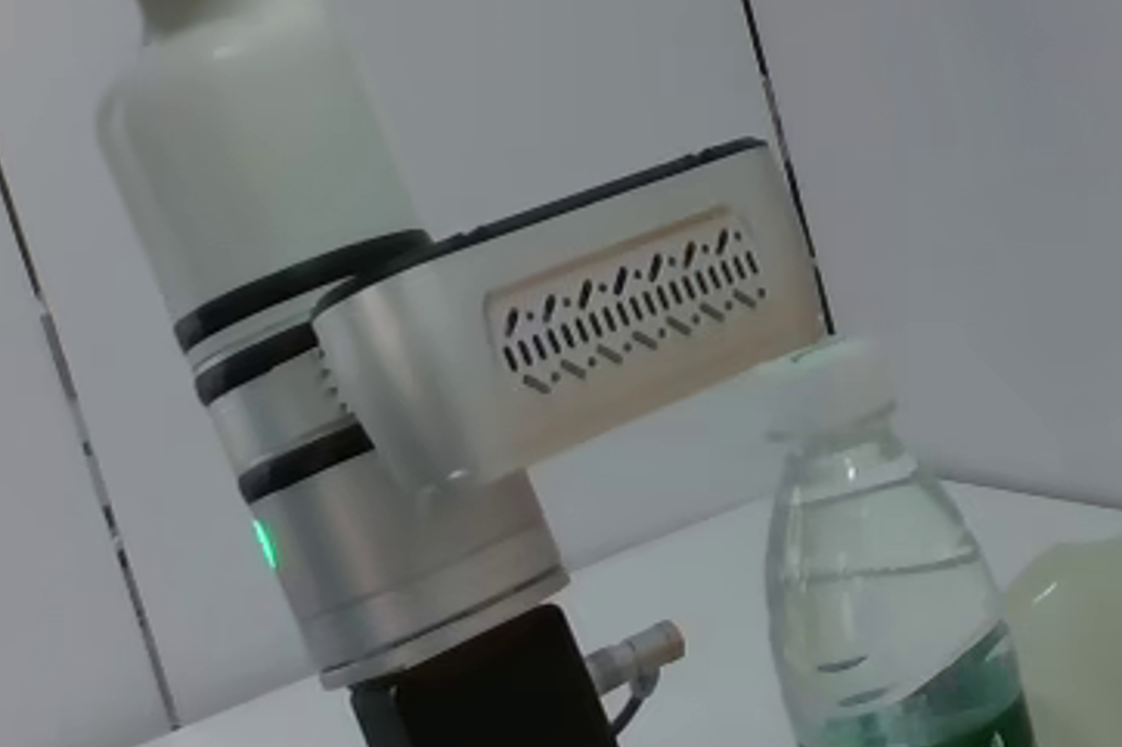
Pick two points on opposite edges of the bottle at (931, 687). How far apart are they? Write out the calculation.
True size: about 5.9 cm
Endpoints: (790, 722), (1016, 667)
Size in pixels = sqrt((1016 - 790)^2 + (722 - 667)^2) = 233 px
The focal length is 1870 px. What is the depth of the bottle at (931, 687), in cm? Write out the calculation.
Distance = focal length * true size / size in pixels = 1870 * 5.9 / 233 = 47.4 cm
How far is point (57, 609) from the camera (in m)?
0.935
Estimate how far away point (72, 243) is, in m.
0.932
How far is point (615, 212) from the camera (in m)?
0.388
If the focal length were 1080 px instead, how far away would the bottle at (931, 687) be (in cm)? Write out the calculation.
Distance = focal length * true size / size in pixels = 1080 * 5.9 / 233 = 27.3 cm
